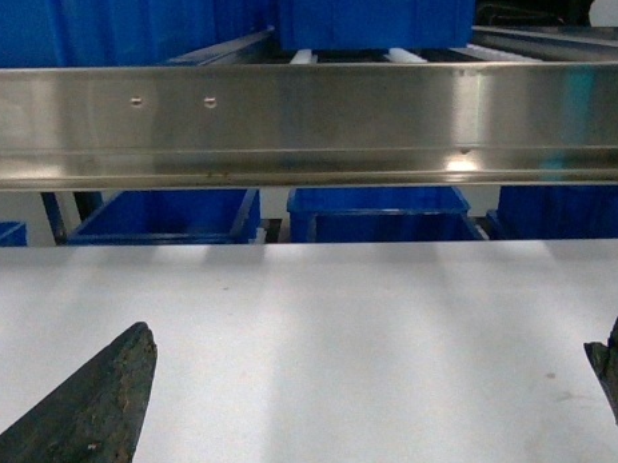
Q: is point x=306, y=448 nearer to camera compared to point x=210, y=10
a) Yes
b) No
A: a) Yes
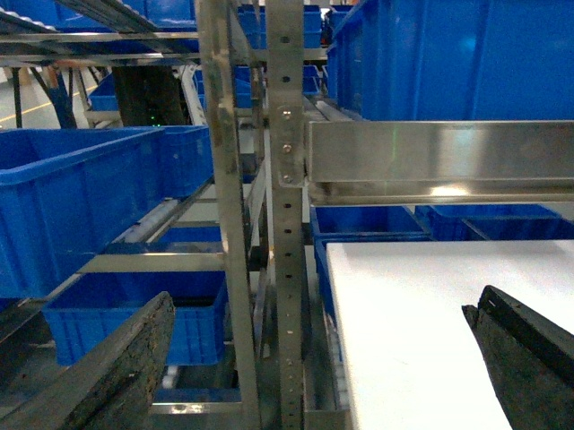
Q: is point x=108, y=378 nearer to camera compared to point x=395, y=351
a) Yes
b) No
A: a) Yes
